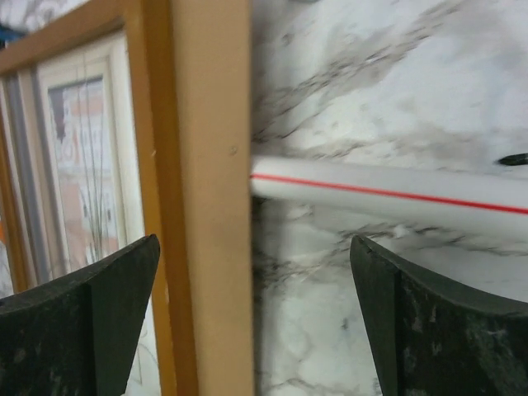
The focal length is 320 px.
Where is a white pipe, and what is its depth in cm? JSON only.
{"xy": [470, 202], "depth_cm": 12.9}
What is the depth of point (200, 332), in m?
0.24
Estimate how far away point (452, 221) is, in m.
0.14
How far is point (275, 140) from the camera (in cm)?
21.1
